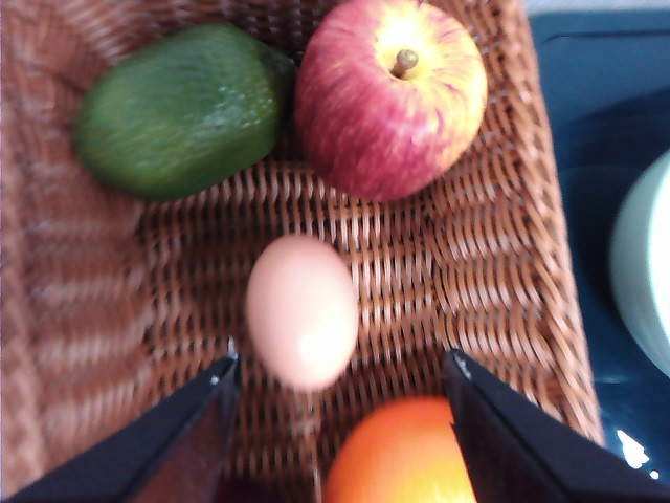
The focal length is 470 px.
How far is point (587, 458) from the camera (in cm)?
7.7
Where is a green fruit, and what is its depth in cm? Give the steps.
Location: (179, 110)
Opposite edges: (85, 165), (289, 58)
Apparent span = √((289 - 85)² + (165 - 58)²) = 230 px
True span ≈ 8.5 cm
Depth = focal length × true span / apparent span = 470 × 8.5 / 230 = 17.4 cm
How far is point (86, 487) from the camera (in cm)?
7.0
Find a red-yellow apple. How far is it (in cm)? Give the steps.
Location: (391, 94)
Opposite edges: (295, 101), (487, 101)
Apparent span = 487 - 295 = 192 px
True span ≈ 6.9 cm
Depth = focal length × true span / apparent span = 470 × 6.9 / 192 = 16.9 cm
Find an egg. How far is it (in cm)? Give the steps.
Location: (300, 324)
Opposite edges: (301, 235), (301, 391)
Apparent span = 391 - 235 = 156 px
True span ≈ 6.0 cm
Depth = focal length × true span / apparent span = 470 × 6.0 / 156 = 18.1 cm
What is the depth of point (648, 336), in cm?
20.9
